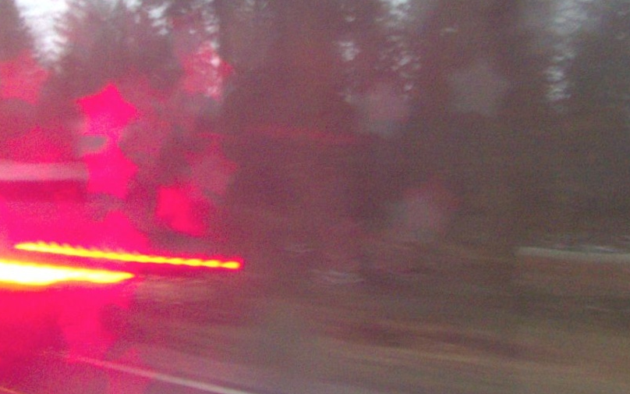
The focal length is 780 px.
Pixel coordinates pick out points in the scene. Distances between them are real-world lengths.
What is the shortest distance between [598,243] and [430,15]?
1258 centimetres

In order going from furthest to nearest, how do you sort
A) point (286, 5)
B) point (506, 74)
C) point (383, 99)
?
1. point (286, 5)
2. point (383, 99)
3. point (506, 74)

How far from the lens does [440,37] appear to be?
1704 centimetres

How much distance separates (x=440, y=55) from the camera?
55.8 ft

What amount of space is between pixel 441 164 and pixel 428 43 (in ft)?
8.11

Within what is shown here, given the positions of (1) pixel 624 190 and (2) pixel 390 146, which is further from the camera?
(2) pixel 390 146

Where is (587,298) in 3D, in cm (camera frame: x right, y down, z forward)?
(163, 60, 532)

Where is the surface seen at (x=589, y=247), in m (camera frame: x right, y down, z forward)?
(1.66, 0.30, 5.36)

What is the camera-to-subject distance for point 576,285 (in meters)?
5.29

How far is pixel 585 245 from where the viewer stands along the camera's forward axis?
538cm

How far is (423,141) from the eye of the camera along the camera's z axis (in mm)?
17133

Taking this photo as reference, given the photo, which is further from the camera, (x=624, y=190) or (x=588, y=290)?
(x=624, y=190)

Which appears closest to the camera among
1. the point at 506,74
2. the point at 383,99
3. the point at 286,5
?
the point at 506,74

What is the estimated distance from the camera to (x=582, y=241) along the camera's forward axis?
5.35 metres

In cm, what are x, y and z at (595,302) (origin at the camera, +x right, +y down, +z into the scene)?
(167, 62, 531)

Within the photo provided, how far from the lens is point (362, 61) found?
16.3 meters

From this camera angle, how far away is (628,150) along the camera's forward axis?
44.8 feet

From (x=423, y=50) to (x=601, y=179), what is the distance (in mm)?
4285

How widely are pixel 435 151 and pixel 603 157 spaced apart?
3599 millimetres

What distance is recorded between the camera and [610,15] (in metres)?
13.8

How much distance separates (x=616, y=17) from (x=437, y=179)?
16.0ft

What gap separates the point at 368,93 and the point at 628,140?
218 inches
